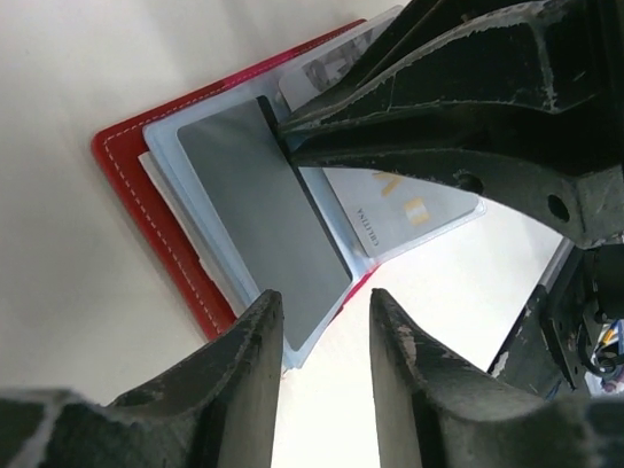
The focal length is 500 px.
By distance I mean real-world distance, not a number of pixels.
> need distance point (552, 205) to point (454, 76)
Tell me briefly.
Roughly 42 mm.
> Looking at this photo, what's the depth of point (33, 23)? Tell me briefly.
146 mm or so.
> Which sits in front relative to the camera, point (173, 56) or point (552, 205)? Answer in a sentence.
Pretty sure it's point (552, 205).
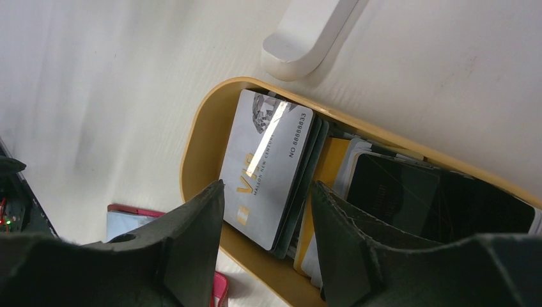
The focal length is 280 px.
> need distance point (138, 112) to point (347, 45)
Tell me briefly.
Roughly 214 mm.
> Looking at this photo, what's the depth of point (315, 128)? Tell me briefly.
146 mm or so.
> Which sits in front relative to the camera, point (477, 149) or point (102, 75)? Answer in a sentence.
Pretty sure it's point (477, 149).
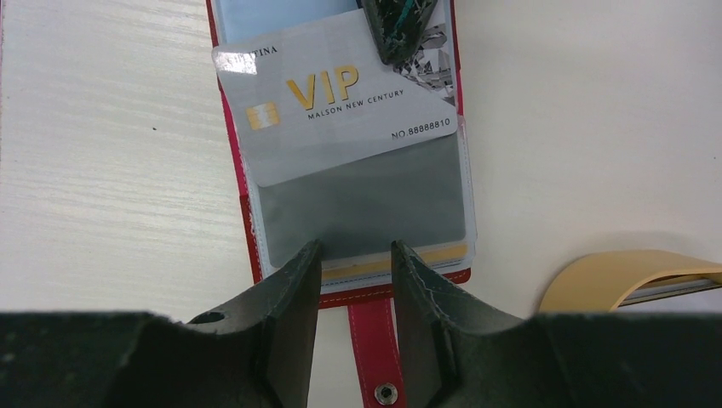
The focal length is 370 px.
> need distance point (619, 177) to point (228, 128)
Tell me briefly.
Roughly 197 mm.
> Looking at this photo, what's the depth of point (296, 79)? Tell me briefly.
138 mm or so.
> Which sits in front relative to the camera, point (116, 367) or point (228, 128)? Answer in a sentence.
Pretty sure it's point (116, 367).
